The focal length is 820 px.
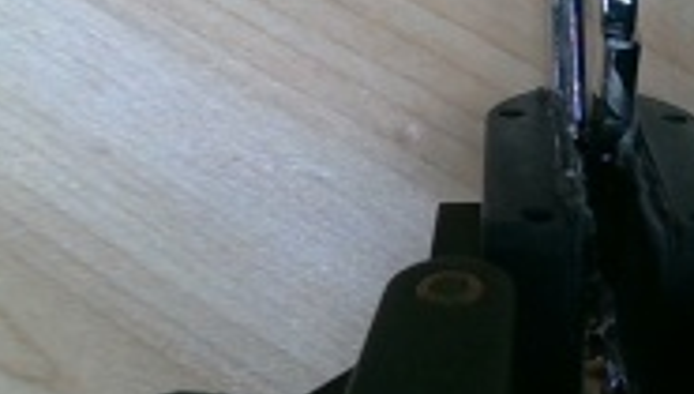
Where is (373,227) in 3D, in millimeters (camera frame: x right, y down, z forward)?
(4, 4, 114)

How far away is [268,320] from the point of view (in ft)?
0.392

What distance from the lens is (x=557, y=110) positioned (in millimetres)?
88

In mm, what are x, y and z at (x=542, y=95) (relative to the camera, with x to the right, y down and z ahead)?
(24, -12, 97)

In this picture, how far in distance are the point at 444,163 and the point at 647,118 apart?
1.28 inches

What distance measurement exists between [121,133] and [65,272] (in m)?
0.021

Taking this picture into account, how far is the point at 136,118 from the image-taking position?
0.117 meters

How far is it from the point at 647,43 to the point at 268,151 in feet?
0.172

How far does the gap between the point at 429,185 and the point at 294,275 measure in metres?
0.023

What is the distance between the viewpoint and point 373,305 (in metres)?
0.116

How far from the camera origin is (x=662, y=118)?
0.085 meters

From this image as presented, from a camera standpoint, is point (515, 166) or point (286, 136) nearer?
point (515, 166)

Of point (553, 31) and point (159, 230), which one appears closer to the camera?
point (553, 31)

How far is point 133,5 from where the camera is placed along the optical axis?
0.372ft

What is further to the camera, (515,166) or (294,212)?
(294,212)

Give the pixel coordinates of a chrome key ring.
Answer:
(594, 5)

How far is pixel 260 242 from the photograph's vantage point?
0.117 meters

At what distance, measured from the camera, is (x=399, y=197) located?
112 mm
